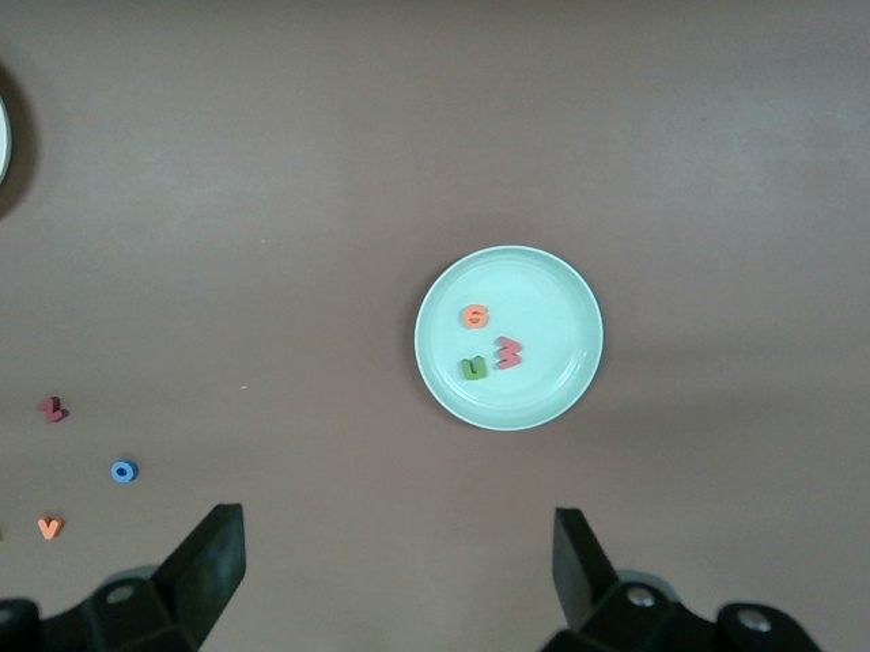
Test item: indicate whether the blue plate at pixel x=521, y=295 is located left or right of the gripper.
right
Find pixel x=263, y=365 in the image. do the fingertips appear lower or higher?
lower
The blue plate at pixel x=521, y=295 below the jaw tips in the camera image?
no
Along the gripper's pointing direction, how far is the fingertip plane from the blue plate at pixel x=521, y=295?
roughly 41.0 centimeters
